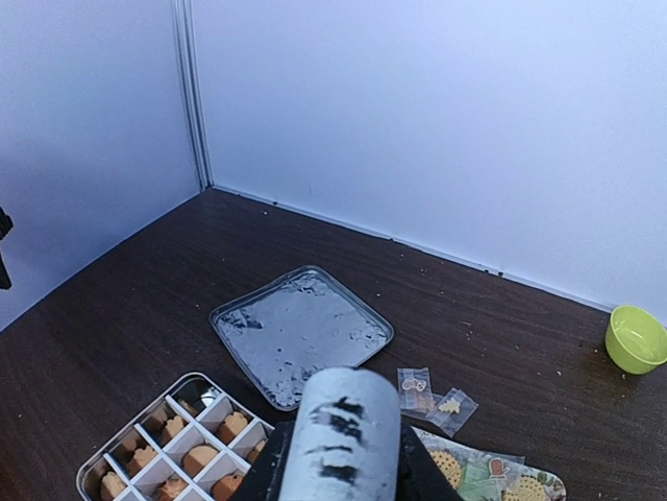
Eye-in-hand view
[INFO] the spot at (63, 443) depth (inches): 11.2
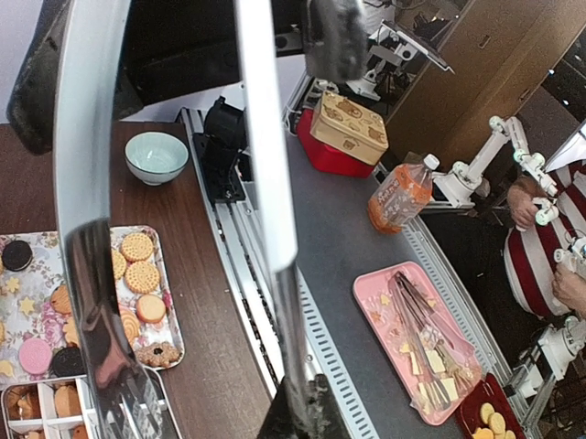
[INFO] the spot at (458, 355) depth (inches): 19.3
